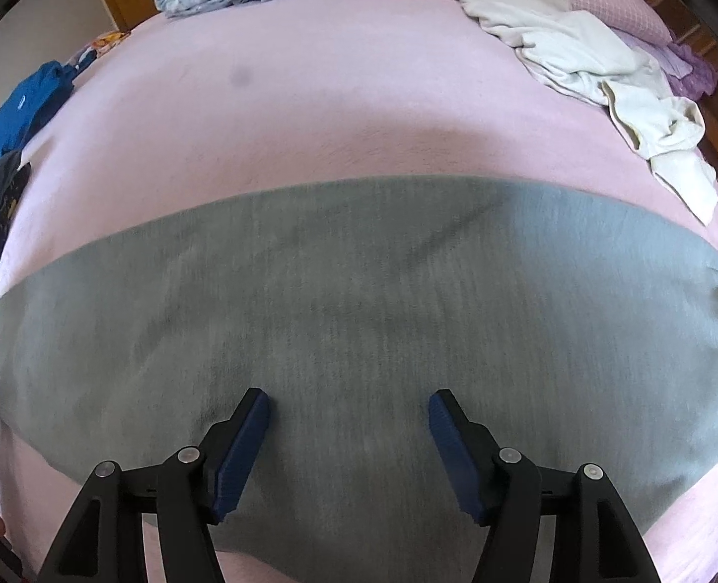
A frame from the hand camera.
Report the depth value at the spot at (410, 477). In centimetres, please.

9.6 centimetres from the camera.

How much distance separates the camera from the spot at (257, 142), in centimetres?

About 17.1 centimetres.

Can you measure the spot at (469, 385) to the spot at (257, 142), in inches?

They're about 7.0 inches apart.

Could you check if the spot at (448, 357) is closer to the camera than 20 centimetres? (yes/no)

yes

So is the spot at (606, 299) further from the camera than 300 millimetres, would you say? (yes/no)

no

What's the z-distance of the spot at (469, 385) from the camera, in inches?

Depth: 4.2 inches.

